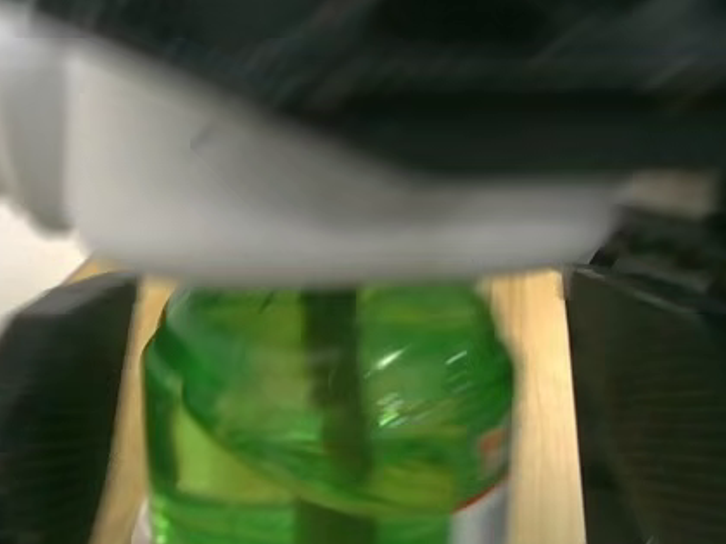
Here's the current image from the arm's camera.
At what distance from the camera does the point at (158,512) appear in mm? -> approx. 86 millimeters
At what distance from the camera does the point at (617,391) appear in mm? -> approx. 86 millimeters
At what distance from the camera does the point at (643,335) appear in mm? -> approx. 83 millimeters
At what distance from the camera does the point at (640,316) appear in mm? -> approx. 84 millimeters
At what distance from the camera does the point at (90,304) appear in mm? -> approx. 80 millimeters
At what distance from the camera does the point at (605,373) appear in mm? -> approx. 89 millimeters
